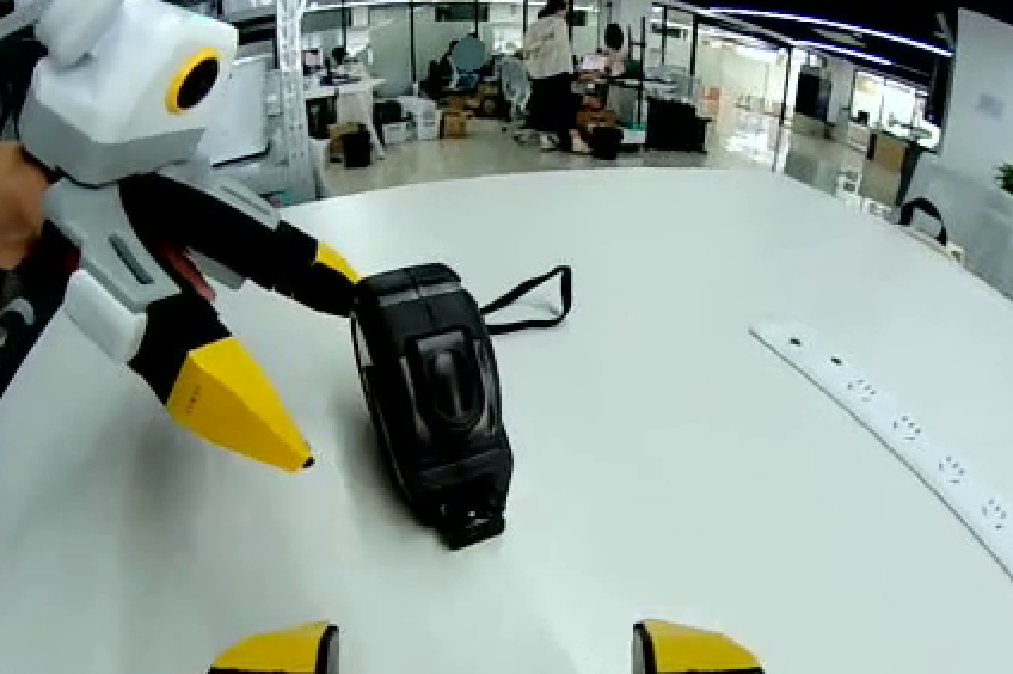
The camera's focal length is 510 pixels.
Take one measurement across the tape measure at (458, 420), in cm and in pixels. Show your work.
Real span ~ 9.7 cm
Opposite edges: (456, 546), (461, 285)
Span in the image = sqrt((461 - 456)**2 + (546 - 285)**2) = 261 px
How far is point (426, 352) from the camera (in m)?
0.168
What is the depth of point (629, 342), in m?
0.307
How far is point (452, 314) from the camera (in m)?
0.175
